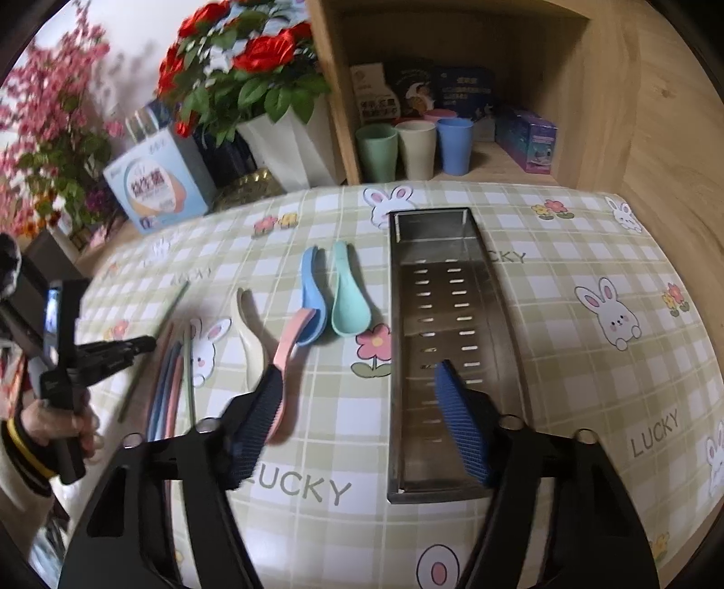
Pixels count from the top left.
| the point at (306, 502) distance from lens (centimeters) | 16.8 |
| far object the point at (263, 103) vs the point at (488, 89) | point at (488, 89) |
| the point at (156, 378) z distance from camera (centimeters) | 26.0 |
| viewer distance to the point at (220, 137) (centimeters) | 34.9 |
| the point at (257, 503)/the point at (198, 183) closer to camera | point at (257, 503) |
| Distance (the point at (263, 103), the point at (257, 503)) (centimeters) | 46.9 |
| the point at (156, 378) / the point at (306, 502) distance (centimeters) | 22.8 |
